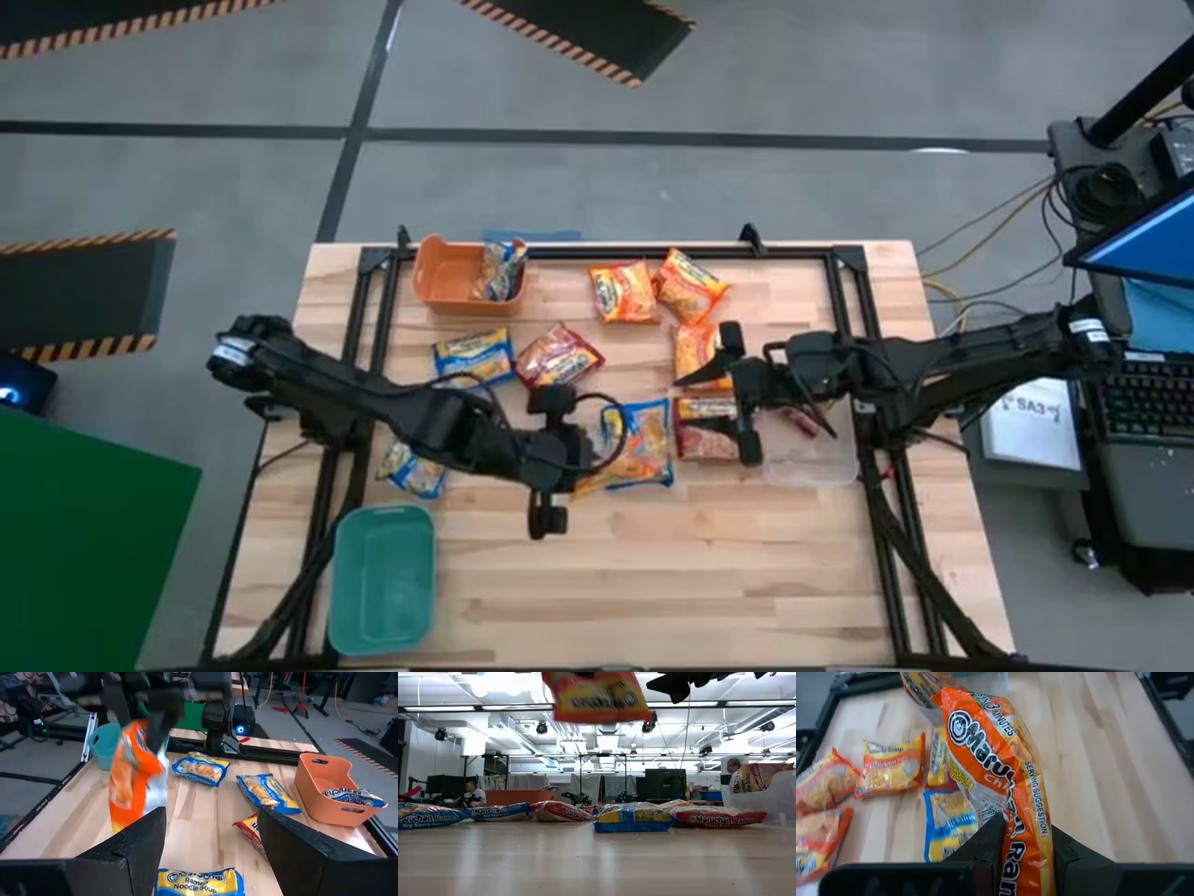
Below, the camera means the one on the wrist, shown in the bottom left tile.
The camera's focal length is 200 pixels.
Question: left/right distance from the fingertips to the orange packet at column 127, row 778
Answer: left by 2.8 inches

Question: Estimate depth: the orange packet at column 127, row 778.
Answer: about 7.0 inches

